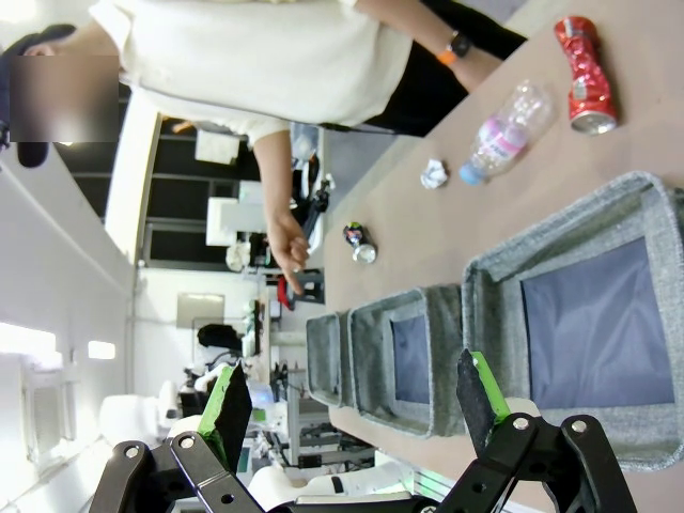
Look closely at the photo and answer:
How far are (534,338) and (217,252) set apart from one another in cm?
545.6

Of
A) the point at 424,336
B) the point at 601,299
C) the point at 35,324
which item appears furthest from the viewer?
the point at 35,324

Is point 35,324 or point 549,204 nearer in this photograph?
point 549,204

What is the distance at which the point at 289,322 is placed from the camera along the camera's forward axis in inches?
193.13

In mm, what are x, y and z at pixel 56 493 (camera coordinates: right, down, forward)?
(-2075, 1665, 1944)

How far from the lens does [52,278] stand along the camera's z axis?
243.8 centimetres

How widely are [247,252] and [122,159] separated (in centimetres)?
228.0

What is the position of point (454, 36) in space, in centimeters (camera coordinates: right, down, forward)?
(19.0, -37.8, 55.1)

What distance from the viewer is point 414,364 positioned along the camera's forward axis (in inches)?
26.93

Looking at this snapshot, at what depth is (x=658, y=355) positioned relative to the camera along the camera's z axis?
25.8 cm

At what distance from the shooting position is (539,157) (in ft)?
1.396

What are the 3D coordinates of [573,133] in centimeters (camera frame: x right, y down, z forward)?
(26.5, -15.1, 37.2)

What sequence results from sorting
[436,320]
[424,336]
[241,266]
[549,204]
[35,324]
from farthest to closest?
[241,266]
[35,324]
[424,336]
[436,320]
[549,204]

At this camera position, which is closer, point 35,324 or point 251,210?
point 35,324

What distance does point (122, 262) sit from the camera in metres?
4.345

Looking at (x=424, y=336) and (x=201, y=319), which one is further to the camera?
(x=201, y=319)

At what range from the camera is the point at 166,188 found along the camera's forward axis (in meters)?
5.156

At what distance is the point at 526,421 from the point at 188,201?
18.763ft

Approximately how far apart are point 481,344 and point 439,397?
0.104m

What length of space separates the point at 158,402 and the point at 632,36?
0.929 metres

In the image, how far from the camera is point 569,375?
36.0 cm

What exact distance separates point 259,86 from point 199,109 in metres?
0.152

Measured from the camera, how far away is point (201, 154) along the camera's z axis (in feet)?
16.907
